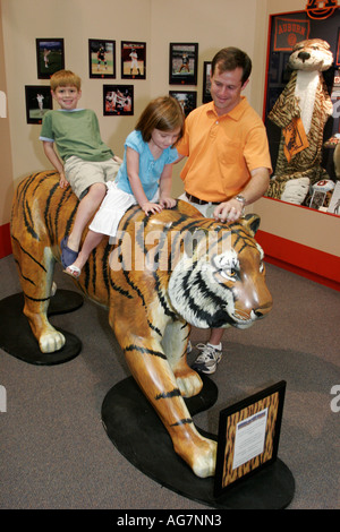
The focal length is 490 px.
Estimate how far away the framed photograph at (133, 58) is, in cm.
425.4
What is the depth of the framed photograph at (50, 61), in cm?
399.0
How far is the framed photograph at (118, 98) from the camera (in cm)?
430.9
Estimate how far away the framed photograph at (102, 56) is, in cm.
411.3
